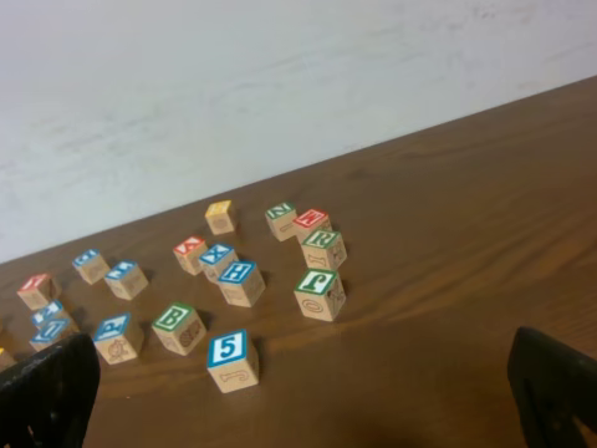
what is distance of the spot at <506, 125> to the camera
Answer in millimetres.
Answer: 542 millimetres
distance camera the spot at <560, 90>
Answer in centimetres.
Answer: 58.6 centimetres
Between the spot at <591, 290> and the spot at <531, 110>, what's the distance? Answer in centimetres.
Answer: 36.3 centimetres
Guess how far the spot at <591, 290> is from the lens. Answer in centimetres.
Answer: 28.7 centimetres
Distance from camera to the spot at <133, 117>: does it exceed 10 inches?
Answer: Yes
